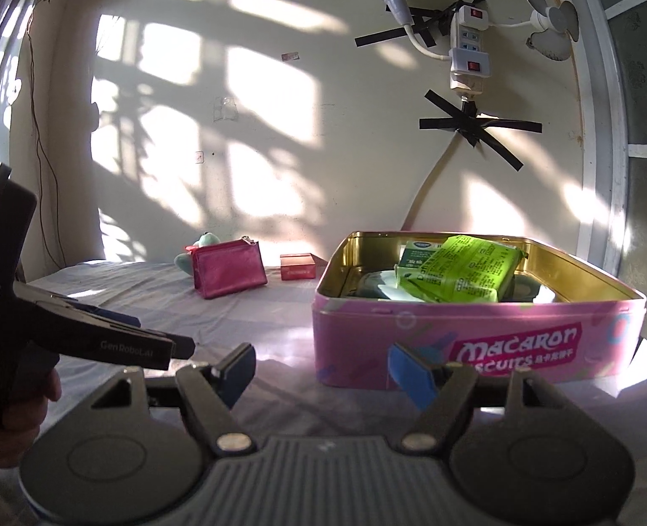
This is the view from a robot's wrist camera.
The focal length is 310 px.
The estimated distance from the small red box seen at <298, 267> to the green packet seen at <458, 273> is 291 millimeters.
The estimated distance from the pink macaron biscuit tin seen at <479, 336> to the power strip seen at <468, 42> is 476 millimeters.
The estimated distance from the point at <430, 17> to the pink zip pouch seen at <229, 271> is 555 millimeters.
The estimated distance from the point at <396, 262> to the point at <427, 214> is 106 millimeters.
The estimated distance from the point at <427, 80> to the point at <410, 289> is 401 millimeters.
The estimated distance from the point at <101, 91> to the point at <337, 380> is 828 millimeters.
